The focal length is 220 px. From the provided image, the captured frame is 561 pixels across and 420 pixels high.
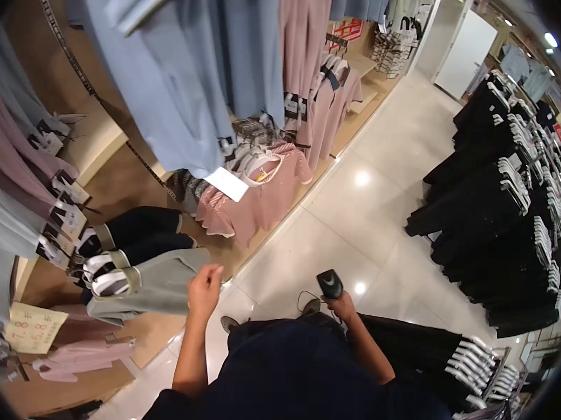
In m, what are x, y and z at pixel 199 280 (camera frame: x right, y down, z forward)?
(-0.173, 0.154, 0.424)

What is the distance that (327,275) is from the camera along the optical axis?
2.160 ft

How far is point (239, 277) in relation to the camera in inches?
58.09

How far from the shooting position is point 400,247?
1641 millimetres

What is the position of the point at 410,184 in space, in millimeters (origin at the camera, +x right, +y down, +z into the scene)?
(1336, -254, 1891)

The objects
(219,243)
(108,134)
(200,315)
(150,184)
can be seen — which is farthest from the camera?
(219,243)

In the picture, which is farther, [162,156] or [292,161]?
[292,161]

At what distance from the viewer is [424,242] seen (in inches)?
65.24

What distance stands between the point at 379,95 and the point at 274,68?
261.8 cm

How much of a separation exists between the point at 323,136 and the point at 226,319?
1390 millimetres

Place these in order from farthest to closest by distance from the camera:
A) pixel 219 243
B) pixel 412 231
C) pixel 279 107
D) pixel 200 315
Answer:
1. pixel 412 231
2. pixel 219 243
3. pixel 279 107
4. pixel 200 315

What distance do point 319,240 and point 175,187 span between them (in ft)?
3.753

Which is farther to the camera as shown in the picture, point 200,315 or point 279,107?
point 279,107

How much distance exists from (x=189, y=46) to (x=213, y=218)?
0.693 meters

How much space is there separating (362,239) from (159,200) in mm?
1503

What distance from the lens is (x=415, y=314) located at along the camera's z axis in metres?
1.403

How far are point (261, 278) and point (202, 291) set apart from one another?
1.131 metres

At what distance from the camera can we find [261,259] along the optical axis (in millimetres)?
1541

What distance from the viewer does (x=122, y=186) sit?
0.631m

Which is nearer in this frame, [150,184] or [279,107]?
[279,107]

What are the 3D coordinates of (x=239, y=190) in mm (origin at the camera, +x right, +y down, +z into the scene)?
(-89, -42, 456)

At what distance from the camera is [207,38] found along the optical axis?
0.671 feet

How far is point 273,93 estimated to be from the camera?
15.90 inches
